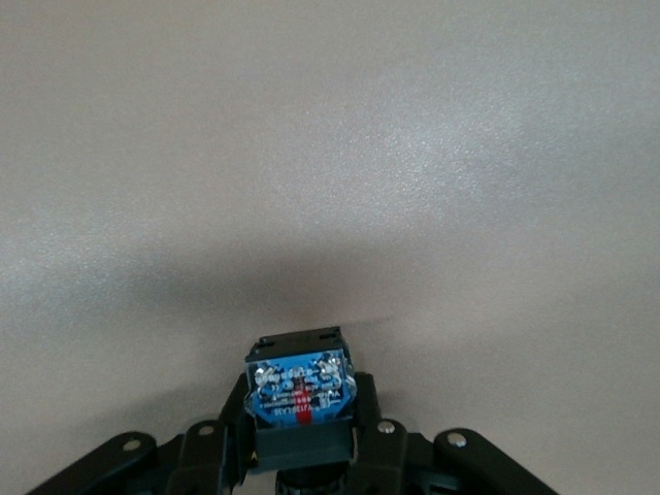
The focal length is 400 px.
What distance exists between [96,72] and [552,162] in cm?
17.6

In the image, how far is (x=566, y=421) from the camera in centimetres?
15.5

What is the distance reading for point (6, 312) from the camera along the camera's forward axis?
15.7 cm

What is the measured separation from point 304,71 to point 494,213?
8.9 centimetres

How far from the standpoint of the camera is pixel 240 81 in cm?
14.9

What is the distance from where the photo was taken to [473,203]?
150mm

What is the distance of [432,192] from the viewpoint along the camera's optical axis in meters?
0.150

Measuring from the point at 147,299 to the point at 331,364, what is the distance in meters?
0.079

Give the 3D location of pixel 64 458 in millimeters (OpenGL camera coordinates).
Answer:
(-109, -85, -161)

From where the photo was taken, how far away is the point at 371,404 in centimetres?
13.2

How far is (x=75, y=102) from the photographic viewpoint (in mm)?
151

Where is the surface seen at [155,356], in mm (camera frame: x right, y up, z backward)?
(-70, -42, -157)

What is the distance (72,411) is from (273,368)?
9.5 centimetres

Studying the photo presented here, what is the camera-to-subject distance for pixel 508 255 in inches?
5.96

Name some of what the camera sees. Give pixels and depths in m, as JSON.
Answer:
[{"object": "button", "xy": [300, 387], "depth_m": 0.128}]
